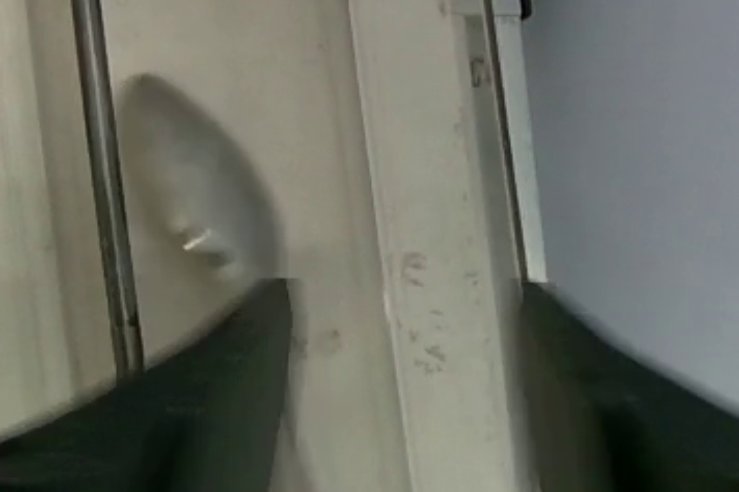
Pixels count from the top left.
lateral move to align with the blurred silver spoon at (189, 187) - Left: 4.6 centimeters.
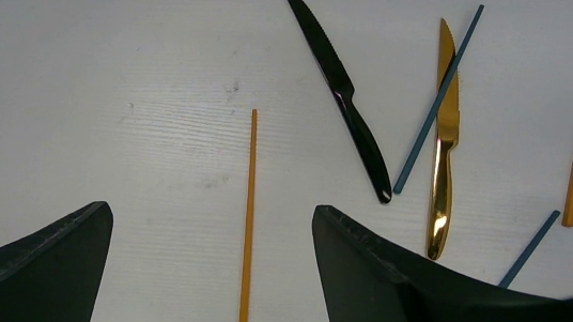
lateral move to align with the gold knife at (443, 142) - Right: 19.3 centimeters.
